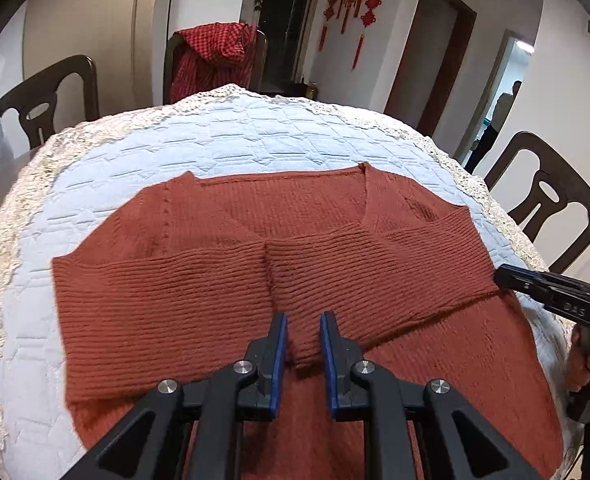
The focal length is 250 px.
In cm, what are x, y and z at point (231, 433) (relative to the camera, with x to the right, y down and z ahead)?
(-1.7, 4.8, 4.7)

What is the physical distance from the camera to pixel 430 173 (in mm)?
327

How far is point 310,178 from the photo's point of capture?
0.241 meters

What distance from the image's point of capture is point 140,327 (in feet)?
0.359

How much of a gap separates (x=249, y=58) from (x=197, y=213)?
2.730 ft

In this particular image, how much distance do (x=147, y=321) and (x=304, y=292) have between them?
0.091m

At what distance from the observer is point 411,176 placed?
302mm

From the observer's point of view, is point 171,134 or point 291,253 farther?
point 171,134

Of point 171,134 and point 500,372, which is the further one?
point 171,134

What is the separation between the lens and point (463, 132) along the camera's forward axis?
2.180 m

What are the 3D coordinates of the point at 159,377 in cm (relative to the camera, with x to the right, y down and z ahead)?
(-6.7, 6.6, 9.5)

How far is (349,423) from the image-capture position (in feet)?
0.321

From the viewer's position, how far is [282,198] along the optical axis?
21.4 cm

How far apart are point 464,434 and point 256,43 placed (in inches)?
40.00

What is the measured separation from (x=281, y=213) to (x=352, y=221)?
0.195 ft

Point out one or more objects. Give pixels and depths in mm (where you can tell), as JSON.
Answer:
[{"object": "red checked garment", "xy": [212, 56], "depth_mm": 646}, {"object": "light blue quilted table cover", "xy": [241, 137], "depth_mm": 293}, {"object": "rust-red ribbed knit sweater", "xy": [225, 267], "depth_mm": 145}, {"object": "person", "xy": [495, 117]}]

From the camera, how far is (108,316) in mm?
107

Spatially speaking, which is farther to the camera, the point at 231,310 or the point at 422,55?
the point at 422,55
